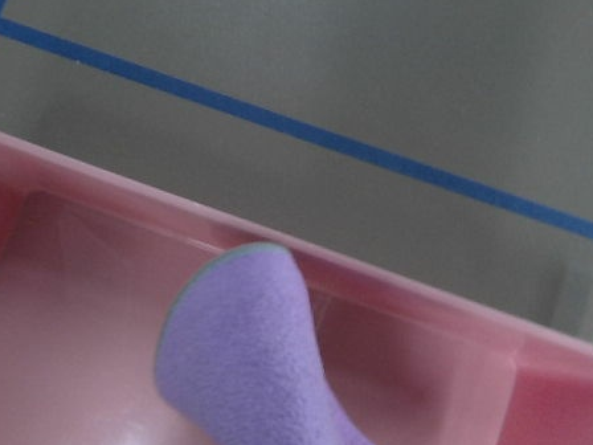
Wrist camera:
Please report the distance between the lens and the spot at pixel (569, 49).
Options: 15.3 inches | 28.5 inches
15.3 inches
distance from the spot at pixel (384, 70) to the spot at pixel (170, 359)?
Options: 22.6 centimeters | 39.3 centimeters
22.6 centimeters
